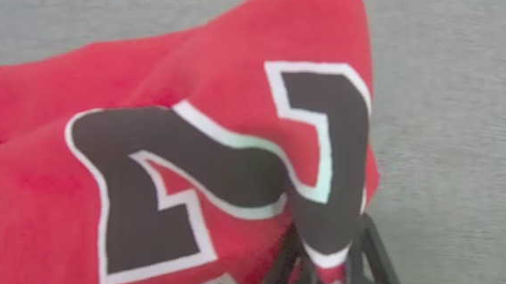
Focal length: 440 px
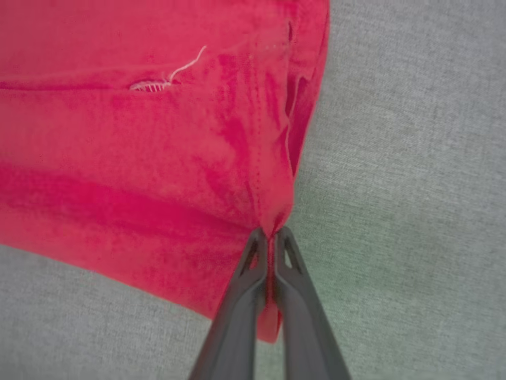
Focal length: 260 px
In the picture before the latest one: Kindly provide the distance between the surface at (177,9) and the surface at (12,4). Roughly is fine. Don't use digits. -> three inches
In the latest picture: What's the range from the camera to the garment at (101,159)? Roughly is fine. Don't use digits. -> five inches
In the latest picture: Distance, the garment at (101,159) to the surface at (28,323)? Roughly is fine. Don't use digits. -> four inches
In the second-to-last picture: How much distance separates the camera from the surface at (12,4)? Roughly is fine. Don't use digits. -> ten inches
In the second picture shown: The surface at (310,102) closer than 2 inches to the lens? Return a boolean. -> false
